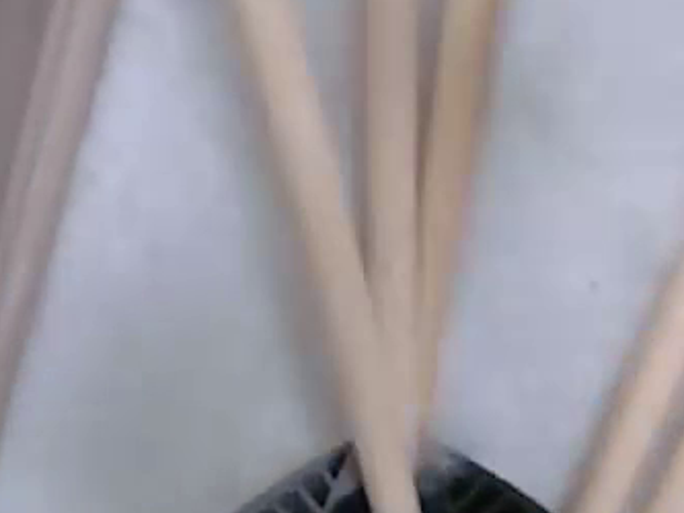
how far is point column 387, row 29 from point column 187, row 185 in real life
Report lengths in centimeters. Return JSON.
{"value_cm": 3.4}
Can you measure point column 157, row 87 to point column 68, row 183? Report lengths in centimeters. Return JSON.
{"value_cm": 1.9}
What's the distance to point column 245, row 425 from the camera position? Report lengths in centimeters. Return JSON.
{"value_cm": 13.4}
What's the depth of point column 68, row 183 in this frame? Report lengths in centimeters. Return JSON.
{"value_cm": 13.1}
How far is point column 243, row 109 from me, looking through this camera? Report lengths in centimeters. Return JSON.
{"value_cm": 12.3}
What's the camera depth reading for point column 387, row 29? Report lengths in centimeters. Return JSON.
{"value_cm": 11.7}
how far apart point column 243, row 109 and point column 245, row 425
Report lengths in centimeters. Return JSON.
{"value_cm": 4.4}
